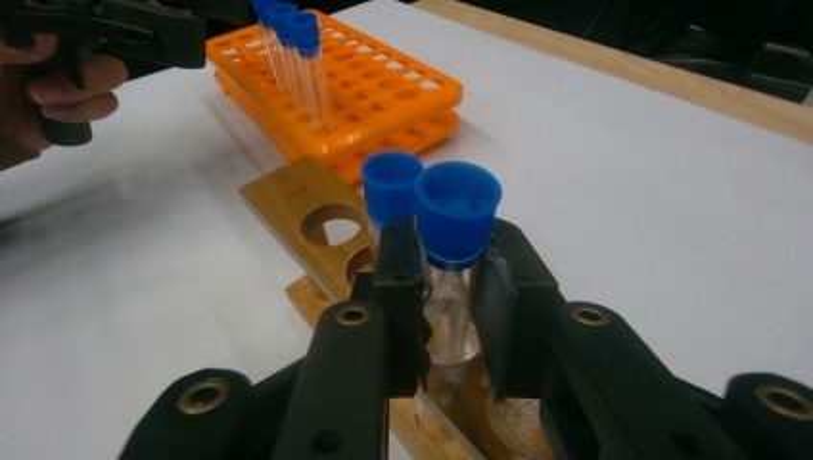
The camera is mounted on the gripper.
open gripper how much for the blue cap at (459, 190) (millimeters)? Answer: That'd be about 14 mm.
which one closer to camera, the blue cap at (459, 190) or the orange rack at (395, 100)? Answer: That would be the blue cap.
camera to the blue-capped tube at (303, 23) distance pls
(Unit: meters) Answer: Approximately 0.217 m.
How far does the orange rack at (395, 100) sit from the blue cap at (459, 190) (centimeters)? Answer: I get 22.9 cm.
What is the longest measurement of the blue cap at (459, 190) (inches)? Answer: It's 0.8 in long.
